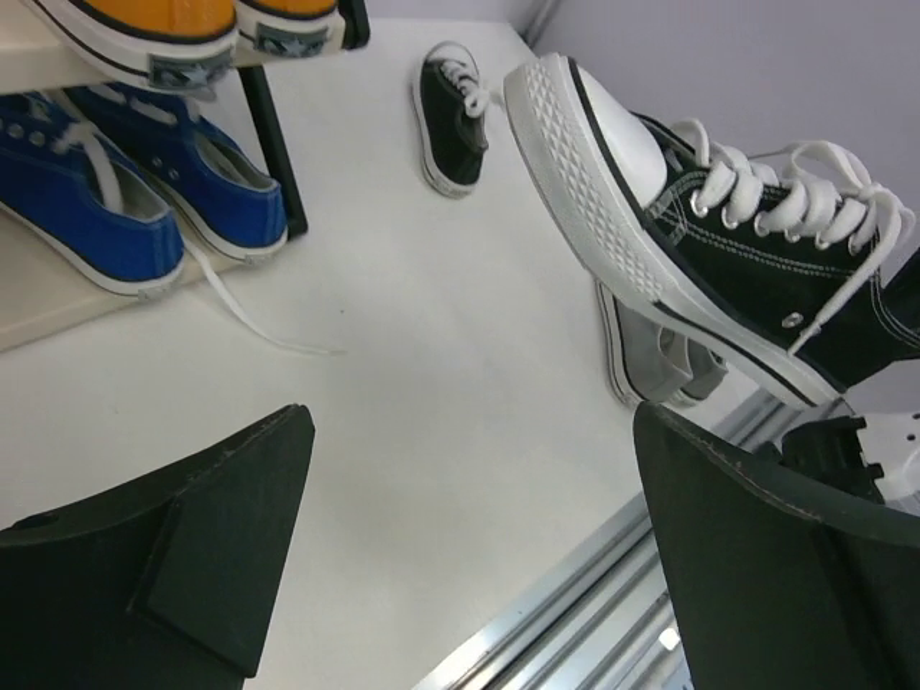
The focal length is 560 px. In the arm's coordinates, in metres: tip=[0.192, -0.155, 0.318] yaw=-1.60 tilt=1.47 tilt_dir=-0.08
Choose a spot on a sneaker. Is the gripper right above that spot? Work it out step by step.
Sneaker: pixel (690, 232)
Spot straight below the gripper: (287, 598)
Offset right in the image ≈ 0.081 m
Offset up in the image ≈ 0.084 m
Image right, in the arm's axes = (cos(yaw), sin(yaw)) = (cos(-1.60), sin(-1.60)) = (-0.029, -1.000)
Image up, in the arm's axes = (-sin(yaw), cos(yaw)) = (1.000, -0.029)
Move = offset right × image right + offset up × image up = 0.081 × (-0.029, -1.000) + 0.084 × (1.000, -0.029) = (0.082, -0.083) m
Target = tip + move = (0.192, -0.155) + (0.082, -0.083) = (0.274, -0.238) m
Length of the move = √(0.082² + (-0.083)²) = 0.117 m
Lined up (within 0.02 m)? 0.117 ≥ 0.02, so no
